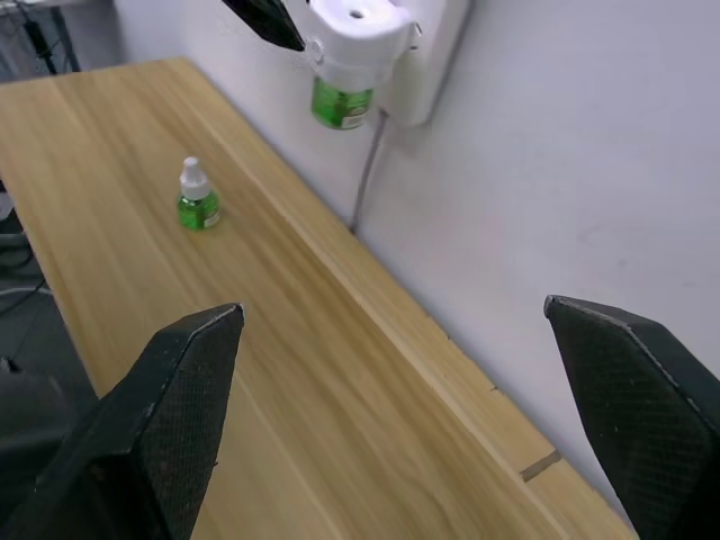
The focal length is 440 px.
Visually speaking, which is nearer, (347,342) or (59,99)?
(347,342)

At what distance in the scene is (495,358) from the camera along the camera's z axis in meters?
0.414

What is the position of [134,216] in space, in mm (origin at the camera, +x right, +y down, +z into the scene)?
(-236, -53, 458)

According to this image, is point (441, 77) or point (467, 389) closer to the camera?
point (441, 77)

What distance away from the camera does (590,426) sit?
0.086 m

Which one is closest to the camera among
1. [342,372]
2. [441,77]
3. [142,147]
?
[441,77]

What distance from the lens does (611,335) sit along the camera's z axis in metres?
0.077

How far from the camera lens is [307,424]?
35.1 cm

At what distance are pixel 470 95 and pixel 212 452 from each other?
0.317 m

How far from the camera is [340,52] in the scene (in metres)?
0.272

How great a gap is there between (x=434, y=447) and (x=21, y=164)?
1.685ft

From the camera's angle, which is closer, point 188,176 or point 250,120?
point 188,176

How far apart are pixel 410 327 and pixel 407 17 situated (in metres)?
0.261

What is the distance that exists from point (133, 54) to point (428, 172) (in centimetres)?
77.1

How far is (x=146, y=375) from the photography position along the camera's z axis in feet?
0.217

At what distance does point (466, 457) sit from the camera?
1.166 ft

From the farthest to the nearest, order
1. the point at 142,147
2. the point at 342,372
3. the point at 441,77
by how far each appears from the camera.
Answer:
1. the point at 142,147
2. the point at 342,372
3. the point at 441,77

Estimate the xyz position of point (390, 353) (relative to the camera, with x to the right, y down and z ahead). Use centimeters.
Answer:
(2.8, 7.9, 40.4)

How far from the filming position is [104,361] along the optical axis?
357 millimetres

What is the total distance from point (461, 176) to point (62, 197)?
1.335 feet

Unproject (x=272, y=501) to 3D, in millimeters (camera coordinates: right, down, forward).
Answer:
(-63, 167, 314)

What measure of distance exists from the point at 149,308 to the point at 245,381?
11.5 cm

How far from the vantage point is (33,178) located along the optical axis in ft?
1.532
